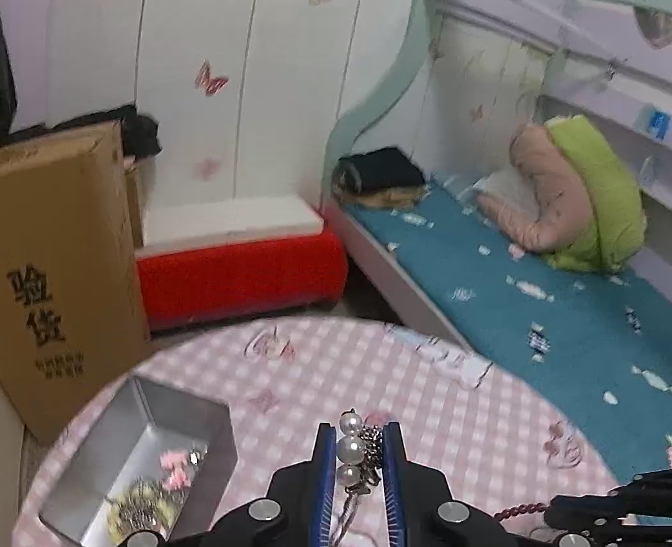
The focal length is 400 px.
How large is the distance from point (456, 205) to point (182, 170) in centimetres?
116.3

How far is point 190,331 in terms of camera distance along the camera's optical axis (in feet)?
4.72

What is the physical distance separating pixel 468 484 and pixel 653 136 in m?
1.75

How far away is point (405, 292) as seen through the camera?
1.21m

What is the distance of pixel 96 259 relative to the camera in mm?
772

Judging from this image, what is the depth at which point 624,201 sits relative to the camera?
125.2 cm

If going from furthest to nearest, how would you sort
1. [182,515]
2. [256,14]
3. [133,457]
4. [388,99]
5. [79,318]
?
[388,99]
[256,14]
[79,318]
[133,457]
[182,515]

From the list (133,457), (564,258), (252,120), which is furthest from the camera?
(252,120)

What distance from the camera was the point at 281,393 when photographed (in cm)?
37.3

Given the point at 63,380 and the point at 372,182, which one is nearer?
the point at 63,380

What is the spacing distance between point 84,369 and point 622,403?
54.98 inches

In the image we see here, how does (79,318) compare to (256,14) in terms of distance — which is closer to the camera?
(79,318)

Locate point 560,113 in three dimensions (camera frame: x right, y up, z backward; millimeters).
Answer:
(1146, 895, -1747)

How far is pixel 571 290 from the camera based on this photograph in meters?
1.23

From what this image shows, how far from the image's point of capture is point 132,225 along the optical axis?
1.15 meters

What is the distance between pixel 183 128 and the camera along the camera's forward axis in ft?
4.49

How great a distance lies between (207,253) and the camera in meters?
1.29

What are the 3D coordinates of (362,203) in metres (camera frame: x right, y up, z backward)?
(0.099, 0.271, -1.524)

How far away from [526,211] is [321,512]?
161.2cm

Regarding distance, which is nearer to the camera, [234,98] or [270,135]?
[234,98]

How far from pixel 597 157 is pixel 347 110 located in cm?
103.4

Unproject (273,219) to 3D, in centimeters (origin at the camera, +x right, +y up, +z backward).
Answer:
(-22.8, 20.0, -144.6)

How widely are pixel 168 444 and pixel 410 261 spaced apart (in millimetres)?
1019
